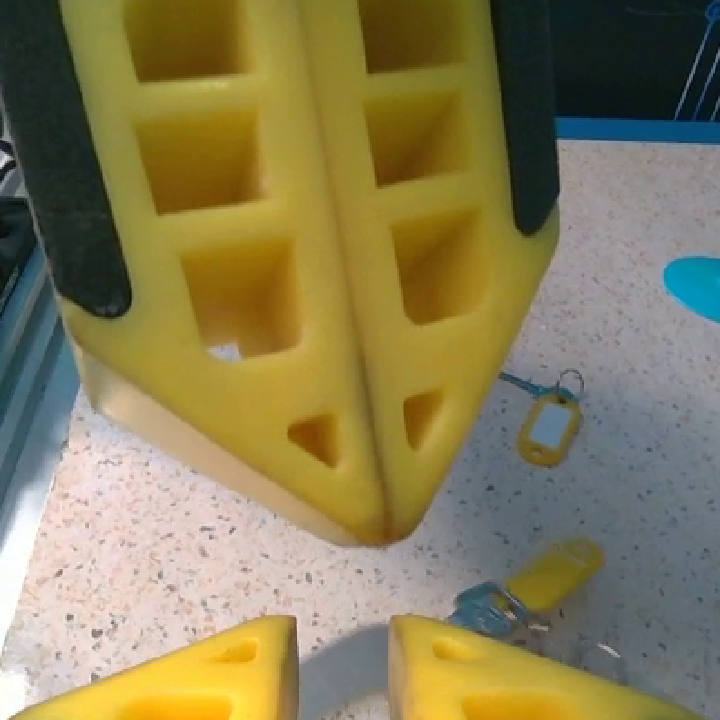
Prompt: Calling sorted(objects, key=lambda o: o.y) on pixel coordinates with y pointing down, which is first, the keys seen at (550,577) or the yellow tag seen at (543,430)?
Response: the yellow tag

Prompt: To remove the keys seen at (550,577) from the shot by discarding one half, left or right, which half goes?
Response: right

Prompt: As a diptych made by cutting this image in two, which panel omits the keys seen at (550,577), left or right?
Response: left

